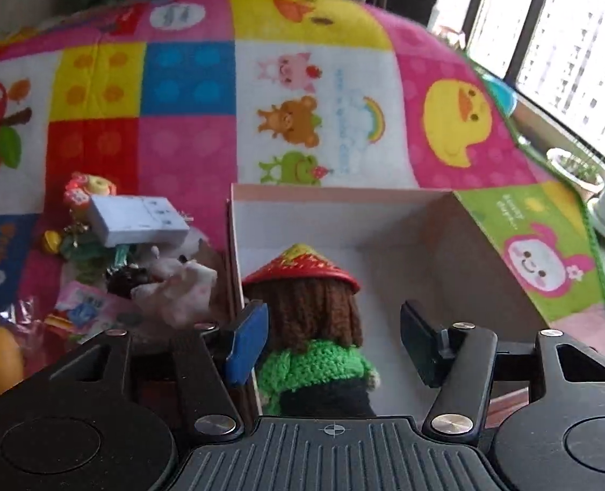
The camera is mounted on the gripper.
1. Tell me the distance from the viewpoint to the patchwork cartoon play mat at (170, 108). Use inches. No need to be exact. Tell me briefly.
Roughly 15 in.
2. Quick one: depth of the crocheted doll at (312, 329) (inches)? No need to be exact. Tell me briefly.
Around 9 in.
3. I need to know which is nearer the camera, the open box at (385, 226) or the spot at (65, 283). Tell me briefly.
Pretty sure it's the spot at (65, 283).
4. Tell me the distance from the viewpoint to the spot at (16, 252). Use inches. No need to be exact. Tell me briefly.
The camera is 11 in from the spot at (16, 252).
